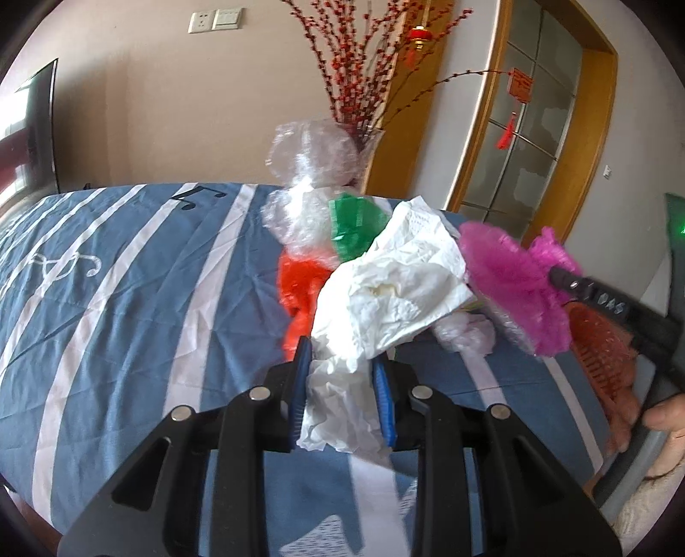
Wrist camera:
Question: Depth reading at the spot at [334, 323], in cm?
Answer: roughly 10.6 cm

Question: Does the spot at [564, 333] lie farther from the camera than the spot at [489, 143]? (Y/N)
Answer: N

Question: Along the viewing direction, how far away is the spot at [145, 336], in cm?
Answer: roughly 18.2 cm

